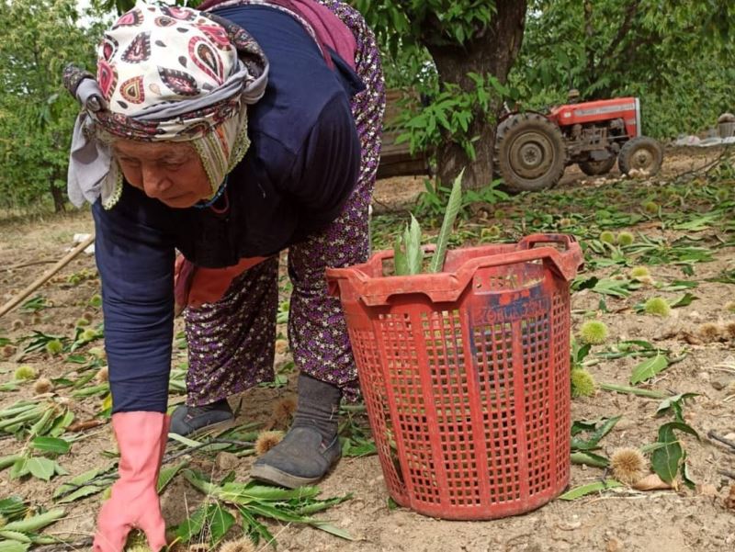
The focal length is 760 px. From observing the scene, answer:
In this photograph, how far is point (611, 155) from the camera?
26.1ft

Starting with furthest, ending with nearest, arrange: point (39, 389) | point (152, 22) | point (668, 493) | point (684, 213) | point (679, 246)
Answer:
point (684, 213), point (679, 246), point (39, 389), point (668, 493), point (152, 22)

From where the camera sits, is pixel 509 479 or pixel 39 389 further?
pixel 39 389

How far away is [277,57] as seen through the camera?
141cm

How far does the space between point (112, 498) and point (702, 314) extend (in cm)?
188

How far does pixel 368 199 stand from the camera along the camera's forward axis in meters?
1.76

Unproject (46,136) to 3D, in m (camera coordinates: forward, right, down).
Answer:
(11.09, -4.71, -2.05)

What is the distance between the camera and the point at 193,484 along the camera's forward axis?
169 centimetres

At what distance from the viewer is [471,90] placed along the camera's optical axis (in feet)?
16.0

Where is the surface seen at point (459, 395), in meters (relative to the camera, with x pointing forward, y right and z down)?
(1.28, 0.16, 0.20)

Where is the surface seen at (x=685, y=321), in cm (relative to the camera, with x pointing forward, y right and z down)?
(238, 100, 14)

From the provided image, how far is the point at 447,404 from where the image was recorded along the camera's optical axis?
130 cm

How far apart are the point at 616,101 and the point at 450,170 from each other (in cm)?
369

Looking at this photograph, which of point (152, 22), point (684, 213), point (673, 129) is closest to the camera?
point (152, 22)

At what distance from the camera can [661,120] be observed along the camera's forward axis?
1343cm

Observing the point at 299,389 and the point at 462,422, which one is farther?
the point at 299,389

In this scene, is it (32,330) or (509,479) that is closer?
(509,479)

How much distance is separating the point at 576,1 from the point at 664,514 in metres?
5.50

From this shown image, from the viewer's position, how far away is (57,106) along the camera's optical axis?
3.96 m

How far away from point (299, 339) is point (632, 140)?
6.57 meters

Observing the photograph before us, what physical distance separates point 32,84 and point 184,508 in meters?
13.0

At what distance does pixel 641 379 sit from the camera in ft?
6.44

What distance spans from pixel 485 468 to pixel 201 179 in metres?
0.71
